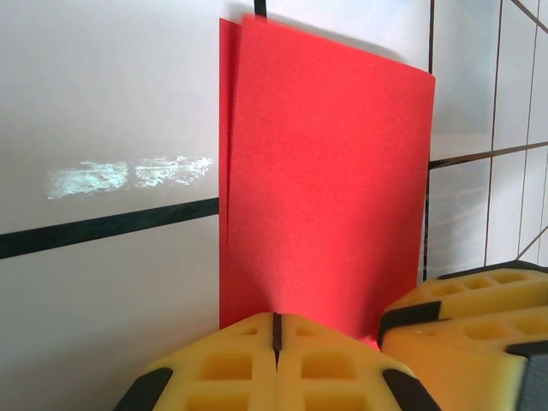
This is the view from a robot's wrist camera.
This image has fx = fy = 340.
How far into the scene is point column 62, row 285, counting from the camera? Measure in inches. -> Close to 2.4 in.
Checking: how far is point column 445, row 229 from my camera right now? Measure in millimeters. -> 181 mm, roughly.
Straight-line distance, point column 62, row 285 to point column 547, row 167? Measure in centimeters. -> Just about 45.4 cm.
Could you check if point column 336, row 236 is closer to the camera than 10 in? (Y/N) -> Y.
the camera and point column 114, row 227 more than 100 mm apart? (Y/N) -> N.
